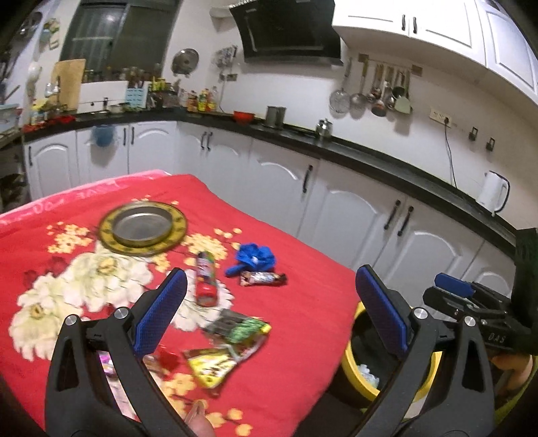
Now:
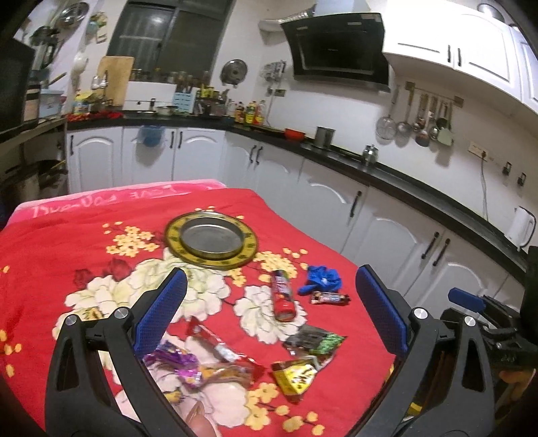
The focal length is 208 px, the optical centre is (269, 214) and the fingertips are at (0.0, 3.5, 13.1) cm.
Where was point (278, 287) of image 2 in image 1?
[200, 269]
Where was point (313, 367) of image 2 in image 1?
[231, 357]
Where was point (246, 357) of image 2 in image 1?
[160, 345]
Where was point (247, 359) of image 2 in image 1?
[160, 348]
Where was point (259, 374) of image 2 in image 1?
[173, 364]
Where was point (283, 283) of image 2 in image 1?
[205, 265]
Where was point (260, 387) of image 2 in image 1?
[175, 378]
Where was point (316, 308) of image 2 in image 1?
[245, 291]
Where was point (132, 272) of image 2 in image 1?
[67, 267]
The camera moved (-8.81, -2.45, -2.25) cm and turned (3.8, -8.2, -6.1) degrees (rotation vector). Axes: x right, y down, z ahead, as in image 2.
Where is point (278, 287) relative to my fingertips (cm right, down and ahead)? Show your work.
Match in image 1: (200, 269)
Lens distortion: too large to triangulate
Depth ≈ 32.4 cm
Right of the camera ≈ 1.6 cm
Down from the camera ≈ 11.9 cm
From the fingertips = (right, down, depth) − fingertips = (1.6, 11.9, 32.4) − (0.0, 3.5, 13.1) = (1.6, 8.4, 19.3) cm
Would the fingertips close on that exact spot? no
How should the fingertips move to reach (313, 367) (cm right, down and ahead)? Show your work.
Match in image 1: (231, 357)
Lens distortion: too large to triangulate
Depth ≈ 20.3 cm
Right of the camera ≈ 5.6 cm
Down from the camera ≈ 19.2 cm
From the fingertips = (right, down, depth) − fingertips = (5.6, 19.2, 20.3) − (0.0, 3.5, 13.1) = (5.6, 15.7, 7.2) cm
Would the fingertips close on that exact spot? no
